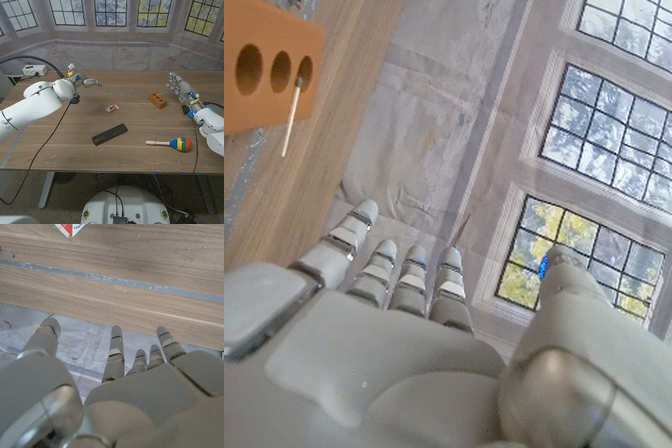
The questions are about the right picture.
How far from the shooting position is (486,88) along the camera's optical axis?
0.54 m

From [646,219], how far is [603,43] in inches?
11.74

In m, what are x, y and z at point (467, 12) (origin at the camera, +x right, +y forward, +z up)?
(0.032, 0.562, 0.342)

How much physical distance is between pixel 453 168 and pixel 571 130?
8.44 inches

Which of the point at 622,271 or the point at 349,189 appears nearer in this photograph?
the point at 349,189

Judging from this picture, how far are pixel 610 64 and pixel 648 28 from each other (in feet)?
0.36

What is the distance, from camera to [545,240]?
0.52 metres

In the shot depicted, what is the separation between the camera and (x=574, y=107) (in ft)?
1.83

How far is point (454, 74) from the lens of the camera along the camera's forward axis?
21.28 inches

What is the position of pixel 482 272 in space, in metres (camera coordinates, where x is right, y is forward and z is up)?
(0.054, 0.497, -0.073)

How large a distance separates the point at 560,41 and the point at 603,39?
81mm

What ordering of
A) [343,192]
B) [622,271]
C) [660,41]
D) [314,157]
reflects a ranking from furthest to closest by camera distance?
1. [660,41]
2. [622,271]
3. [343,192]
4. [314,157]

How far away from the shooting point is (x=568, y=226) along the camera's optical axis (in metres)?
0.53

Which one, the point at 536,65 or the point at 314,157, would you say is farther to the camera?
the point at 536,65

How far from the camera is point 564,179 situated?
0.54 metres

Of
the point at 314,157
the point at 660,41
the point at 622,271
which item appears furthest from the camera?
the point at 660,41

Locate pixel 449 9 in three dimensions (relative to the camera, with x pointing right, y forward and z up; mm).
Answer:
(0, 560, 347)

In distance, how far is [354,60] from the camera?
38.5cm

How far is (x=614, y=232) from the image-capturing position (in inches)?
21.52

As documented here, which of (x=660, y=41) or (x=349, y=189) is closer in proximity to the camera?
(x=349, y=189)

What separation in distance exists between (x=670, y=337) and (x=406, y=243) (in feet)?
1.58

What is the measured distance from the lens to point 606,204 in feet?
1.80

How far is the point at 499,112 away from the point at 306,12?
1.155 ft
